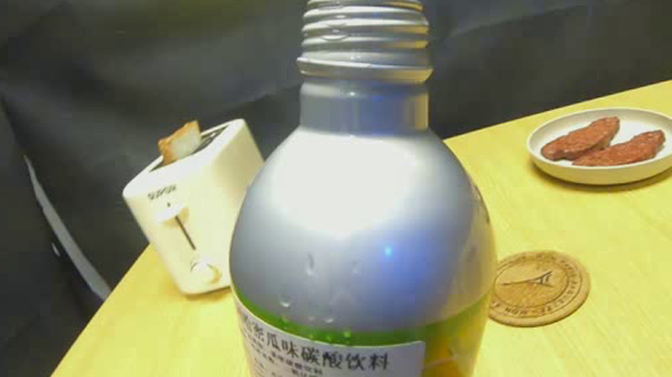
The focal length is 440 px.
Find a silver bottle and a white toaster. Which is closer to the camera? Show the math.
Silver bottle: pixel (362, 252), depth ≈ 7.7 cm
White toaster: pixel (192, 205), depth ≈ 39.7 cm
Depths: 7.7 < 39.7
Closer to the camera: silver bottle
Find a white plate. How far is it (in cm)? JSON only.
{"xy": [605, 166], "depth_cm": 40.6}
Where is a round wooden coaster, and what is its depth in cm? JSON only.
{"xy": [540, 286], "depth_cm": 31.8}
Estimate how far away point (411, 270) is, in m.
0.078
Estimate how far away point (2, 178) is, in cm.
61.8
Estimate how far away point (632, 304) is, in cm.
26.7
